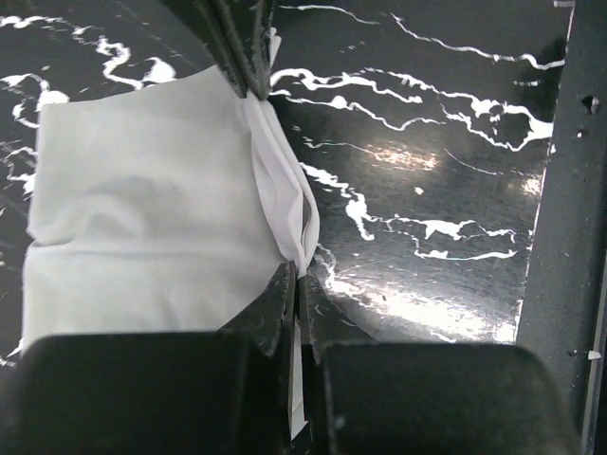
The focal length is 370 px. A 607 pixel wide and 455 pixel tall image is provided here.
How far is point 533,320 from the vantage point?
0.168 meters

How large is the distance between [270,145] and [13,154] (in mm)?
144

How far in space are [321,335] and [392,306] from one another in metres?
0.089

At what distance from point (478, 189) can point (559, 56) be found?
0.272 ft

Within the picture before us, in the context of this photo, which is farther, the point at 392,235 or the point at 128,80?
the point at 128,80

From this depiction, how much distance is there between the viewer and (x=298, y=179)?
16.8cm

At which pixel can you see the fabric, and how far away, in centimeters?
(142, 209), 17.9 centimeters

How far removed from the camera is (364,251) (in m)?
0.168

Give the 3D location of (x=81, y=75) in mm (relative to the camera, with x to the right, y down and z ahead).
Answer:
(-124, -86, 203)

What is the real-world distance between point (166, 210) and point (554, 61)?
205mm

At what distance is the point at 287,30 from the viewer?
0.652 ft

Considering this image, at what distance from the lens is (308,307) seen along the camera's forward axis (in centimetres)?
9.9

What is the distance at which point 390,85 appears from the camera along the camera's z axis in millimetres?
186

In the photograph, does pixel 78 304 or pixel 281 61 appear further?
pixel 281 61

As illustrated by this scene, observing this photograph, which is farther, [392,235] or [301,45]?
[301,45]

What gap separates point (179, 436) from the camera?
2.9cm

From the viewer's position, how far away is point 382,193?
174mm

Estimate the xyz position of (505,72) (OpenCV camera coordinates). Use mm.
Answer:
(100, -79, 183)
